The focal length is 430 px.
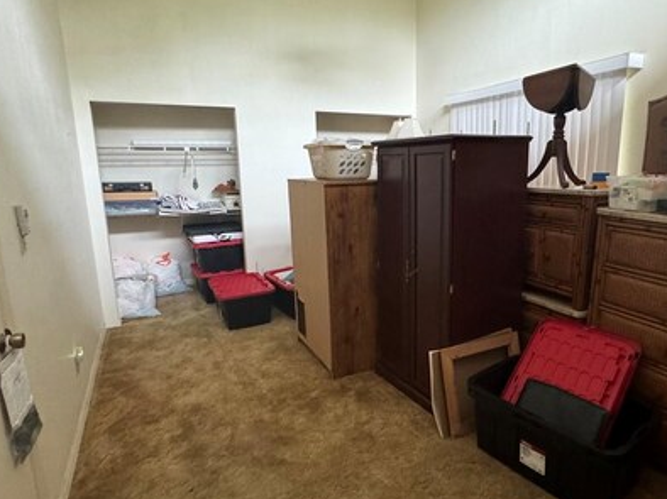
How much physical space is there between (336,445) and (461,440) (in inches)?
24.2

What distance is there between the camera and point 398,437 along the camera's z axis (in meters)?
2.09

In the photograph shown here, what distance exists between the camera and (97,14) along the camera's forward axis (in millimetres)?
3526

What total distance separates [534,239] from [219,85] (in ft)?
9.98

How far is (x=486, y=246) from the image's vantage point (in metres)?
2.08

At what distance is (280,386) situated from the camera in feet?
8.73

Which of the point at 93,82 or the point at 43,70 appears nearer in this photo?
the point at 43,70

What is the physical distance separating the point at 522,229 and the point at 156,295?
11.8ft

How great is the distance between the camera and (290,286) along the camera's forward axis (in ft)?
12.0

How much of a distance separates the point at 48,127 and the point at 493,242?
8.17 feet

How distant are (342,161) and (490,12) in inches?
83.5

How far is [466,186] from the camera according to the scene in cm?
197

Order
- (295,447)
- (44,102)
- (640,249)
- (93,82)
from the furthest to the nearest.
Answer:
(93,82) → (44,102) → (295,447) → (640,249)

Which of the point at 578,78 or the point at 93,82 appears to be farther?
the point at 93,82

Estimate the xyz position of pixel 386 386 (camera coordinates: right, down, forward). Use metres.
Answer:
(0.34, 0.84, 2.58)

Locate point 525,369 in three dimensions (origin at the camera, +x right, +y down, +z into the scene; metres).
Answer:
(0.91, 0.56, 1.89)

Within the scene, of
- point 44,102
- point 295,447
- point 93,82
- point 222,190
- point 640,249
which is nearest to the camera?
point 640,249

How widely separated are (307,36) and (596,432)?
4.00 m

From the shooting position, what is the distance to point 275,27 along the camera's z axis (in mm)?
4022

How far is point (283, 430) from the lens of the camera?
2234 mm

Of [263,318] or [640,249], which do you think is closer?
[640,249]

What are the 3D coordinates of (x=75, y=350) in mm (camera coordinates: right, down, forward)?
(-1364, 548, 2475)

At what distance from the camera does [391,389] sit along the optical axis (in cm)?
253
